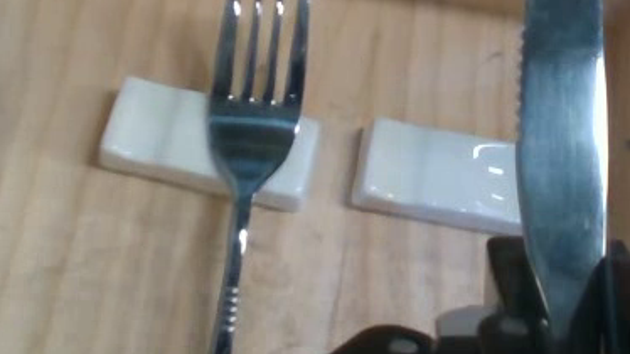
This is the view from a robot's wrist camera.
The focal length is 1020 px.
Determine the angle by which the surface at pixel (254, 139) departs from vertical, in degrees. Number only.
79
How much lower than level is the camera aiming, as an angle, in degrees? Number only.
71
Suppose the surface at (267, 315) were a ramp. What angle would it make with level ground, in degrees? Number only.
1
